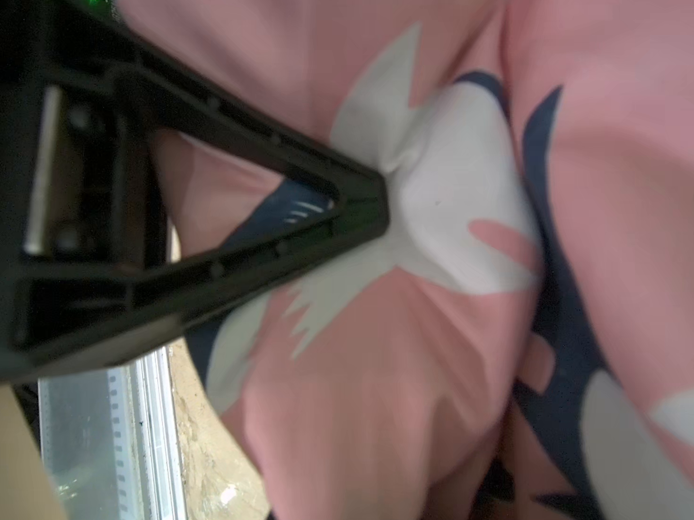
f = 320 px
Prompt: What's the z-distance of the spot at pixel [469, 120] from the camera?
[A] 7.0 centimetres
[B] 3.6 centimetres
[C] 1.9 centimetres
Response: A

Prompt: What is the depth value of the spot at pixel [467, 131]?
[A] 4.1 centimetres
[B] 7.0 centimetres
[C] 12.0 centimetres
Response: B

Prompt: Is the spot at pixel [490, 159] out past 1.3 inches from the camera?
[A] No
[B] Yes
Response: B

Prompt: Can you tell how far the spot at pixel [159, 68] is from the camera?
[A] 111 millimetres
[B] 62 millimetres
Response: B

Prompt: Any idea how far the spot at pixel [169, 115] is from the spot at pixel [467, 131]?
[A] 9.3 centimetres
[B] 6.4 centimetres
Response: B

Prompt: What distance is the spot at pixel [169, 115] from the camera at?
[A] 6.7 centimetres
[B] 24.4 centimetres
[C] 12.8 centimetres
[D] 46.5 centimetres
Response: A

